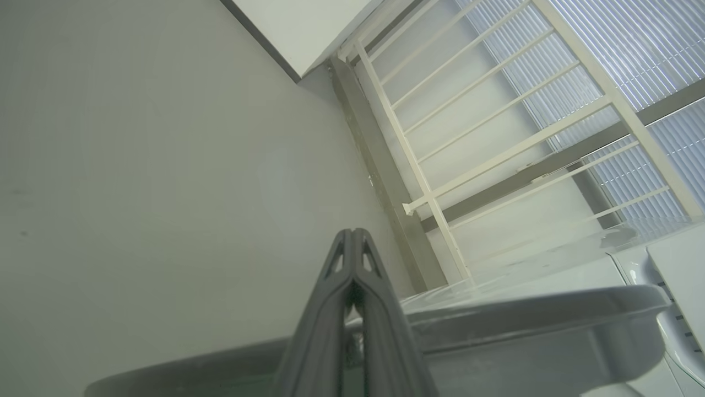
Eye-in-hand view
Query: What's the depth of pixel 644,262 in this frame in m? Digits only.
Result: 0.325
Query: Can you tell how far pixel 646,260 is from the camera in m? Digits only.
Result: 0.325
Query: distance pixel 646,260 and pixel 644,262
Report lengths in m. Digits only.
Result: 0.004
